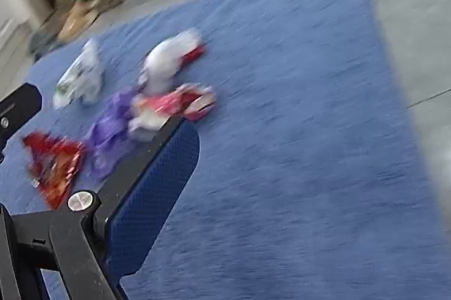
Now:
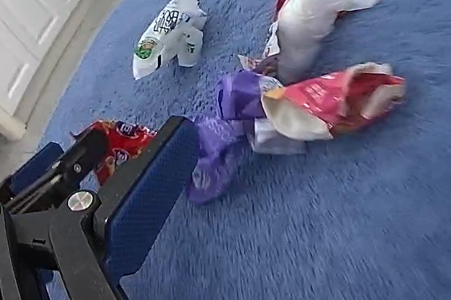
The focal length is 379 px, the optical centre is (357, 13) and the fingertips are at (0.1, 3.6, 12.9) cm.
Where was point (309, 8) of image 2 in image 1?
[161, 57]
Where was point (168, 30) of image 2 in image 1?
[78, 76]
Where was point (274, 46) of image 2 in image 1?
[142, 83]
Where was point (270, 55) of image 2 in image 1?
[138, 90]
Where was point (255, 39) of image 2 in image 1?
[133, 83]
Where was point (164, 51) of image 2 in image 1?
[75, 91]
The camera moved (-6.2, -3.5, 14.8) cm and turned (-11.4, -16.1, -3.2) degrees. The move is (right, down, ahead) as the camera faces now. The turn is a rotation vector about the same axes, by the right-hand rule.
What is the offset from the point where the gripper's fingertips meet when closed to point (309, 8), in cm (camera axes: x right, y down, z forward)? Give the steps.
In image 1: (161, 57)
Lens distortion: too large to triangulate
Depth ≈ 23.2 cm
Right of the camera = (x - centre x) · depth / focal length = (309 - 357) · 23.2 / 379 = -2.9 cm
Down from the camera = (y - centre y) · depth / focal length = (8 - 13) · 23.2 / 379 = -0.3 cm
Offset = (right, down, depth) - fingertips = (-2.9, -0.3, 23.2) - (0.1, 3.6, 12.9) = (-3.0, -3.9, 10.3) cm
Is that point where the fingertips would close? no
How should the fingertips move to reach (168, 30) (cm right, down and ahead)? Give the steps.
In image 1: (78, 76)
Lens distortion: too large to triangulate
Depth ≈ 28.1 cm
Right of the camera ≈ -15.4 cm
Down from the camera ≈ 1.4 cm
Offset = (right, down, depth) - fingertips = (-15.4, 1.4, 28.1) - (0.1, 3.6, 12.9) = (-15.5, -2.2, 15.2) cm
Is that point where the fingertips would close? no
